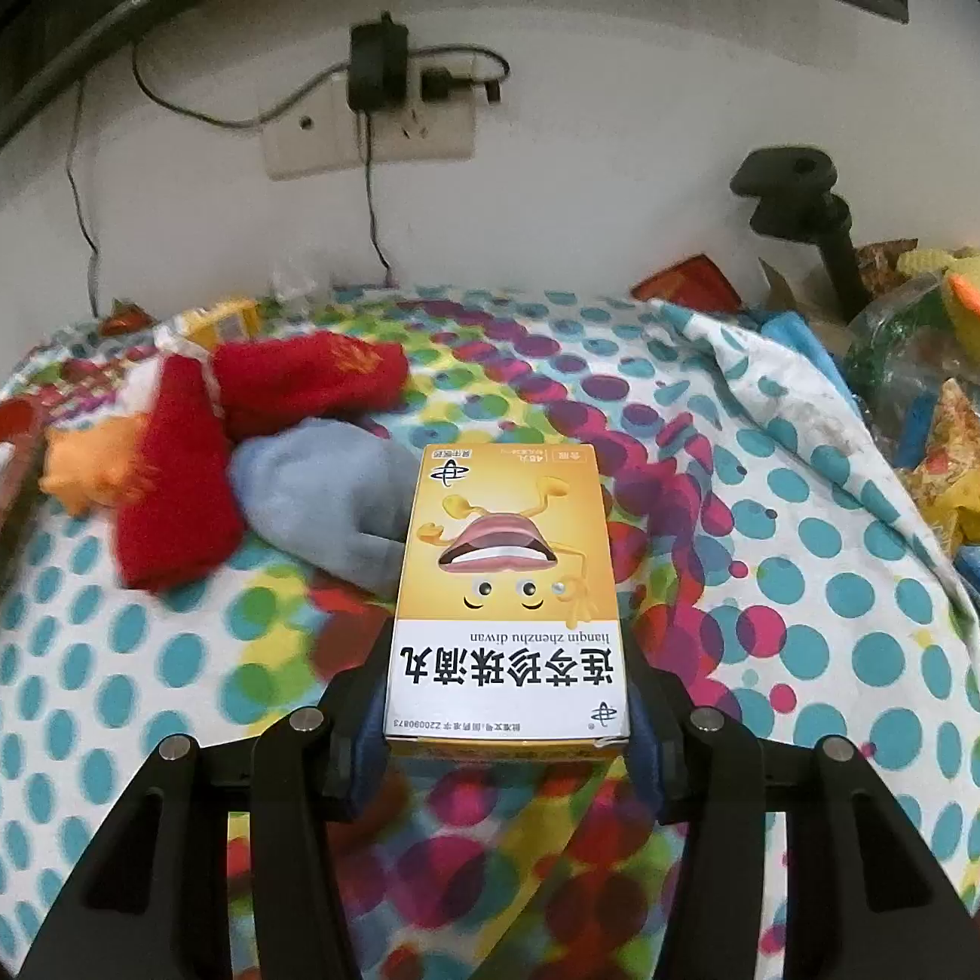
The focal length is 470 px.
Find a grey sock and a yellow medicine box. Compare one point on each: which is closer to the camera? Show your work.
Grey sock: pixel (328, 506), depth ≈ 14.6 cm
Yellow medicine box: pixel (509, 581), depth ≈ 10.6 cm
Comparison: 10.6 < 14.6
Closer: yellow medicine box
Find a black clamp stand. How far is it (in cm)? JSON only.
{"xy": [803, 204], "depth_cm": 21.2}
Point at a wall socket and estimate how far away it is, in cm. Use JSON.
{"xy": [381, 122], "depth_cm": 23.9}
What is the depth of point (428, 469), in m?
0.127
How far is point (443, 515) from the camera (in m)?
0.118
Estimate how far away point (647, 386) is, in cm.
25.8
